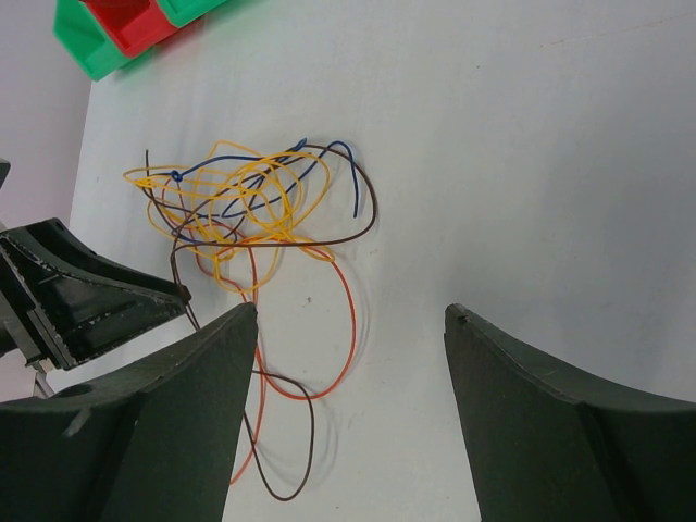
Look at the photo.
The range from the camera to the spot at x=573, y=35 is 186 mm.
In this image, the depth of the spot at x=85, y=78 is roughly 685 mm.
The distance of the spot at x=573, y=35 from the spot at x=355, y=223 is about 144 mm.
